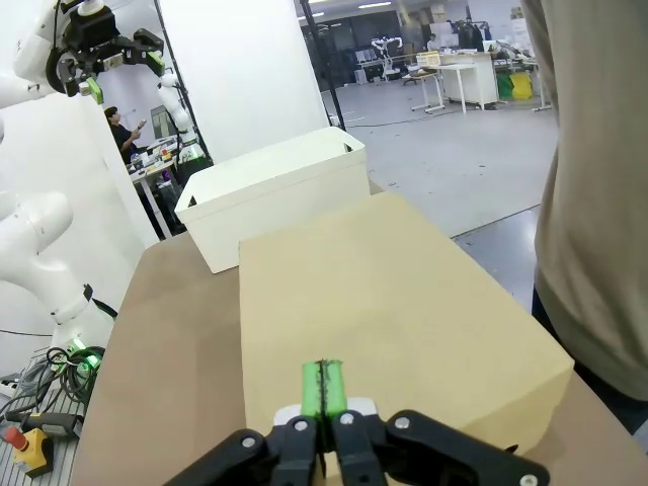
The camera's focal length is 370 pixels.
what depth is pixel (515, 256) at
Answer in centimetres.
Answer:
Approximately 171.8 cm.
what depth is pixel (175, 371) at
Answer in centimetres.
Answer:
Approximately 44.4 cm.
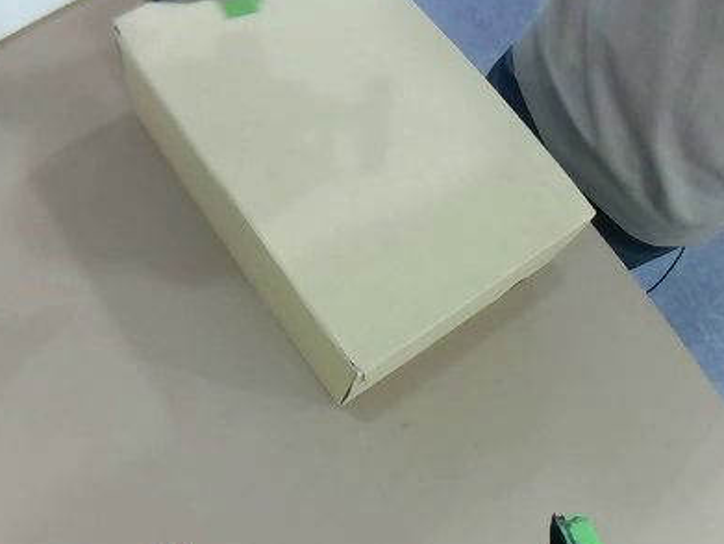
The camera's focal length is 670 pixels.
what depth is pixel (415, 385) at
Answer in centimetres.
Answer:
Approximately 49.8 cm.
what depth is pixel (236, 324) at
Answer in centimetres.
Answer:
Approximately 51.8 cm.
